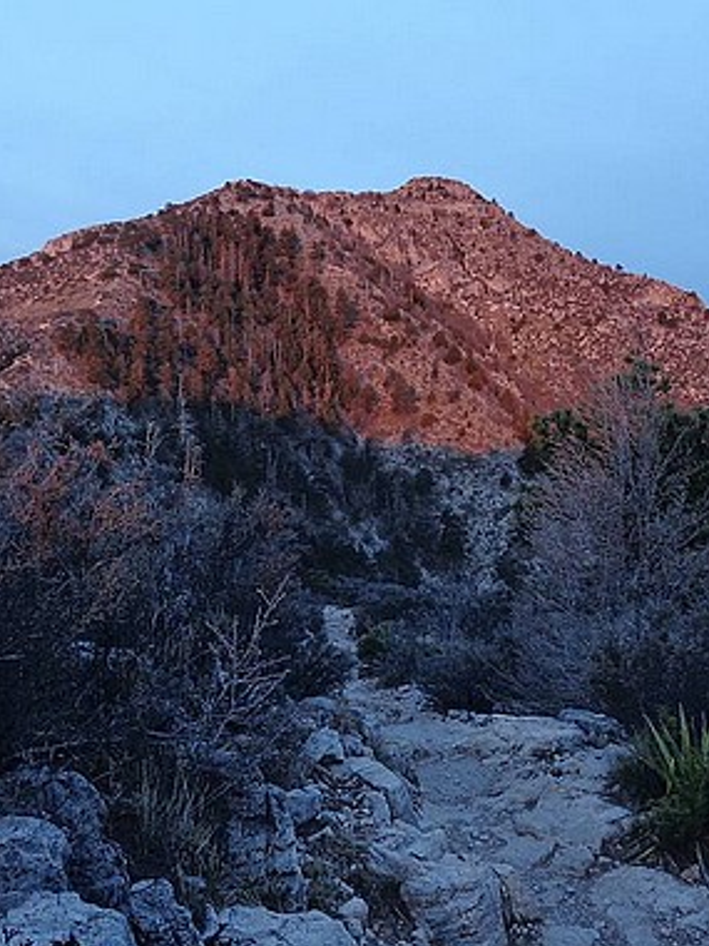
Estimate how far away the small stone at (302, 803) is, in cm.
549.6
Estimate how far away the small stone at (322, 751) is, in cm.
667.2
